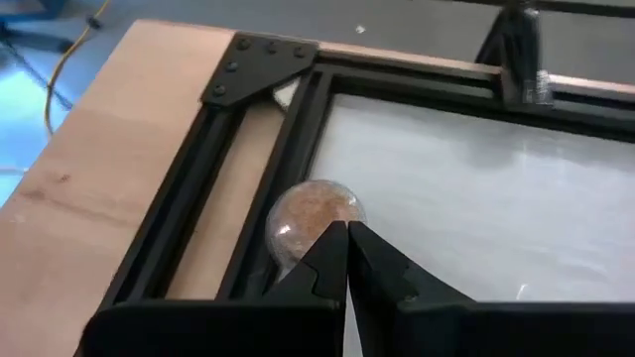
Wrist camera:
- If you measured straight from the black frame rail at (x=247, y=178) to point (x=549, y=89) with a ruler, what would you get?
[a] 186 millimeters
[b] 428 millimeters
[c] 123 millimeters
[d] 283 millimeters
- [a]
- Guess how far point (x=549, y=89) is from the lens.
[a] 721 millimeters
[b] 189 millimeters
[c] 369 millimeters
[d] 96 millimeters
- [b]
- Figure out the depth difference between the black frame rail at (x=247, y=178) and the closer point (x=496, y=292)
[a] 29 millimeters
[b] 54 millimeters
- [a]
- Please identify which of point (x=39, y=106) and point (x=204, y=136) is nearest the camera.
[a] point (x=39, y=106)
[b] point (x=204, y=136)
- [b]
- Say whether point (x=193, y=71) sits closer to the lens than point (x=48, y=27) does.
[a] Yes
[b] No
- [a]
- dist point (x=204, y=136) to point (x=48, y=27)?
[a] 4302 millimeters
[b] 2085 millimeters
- [b]
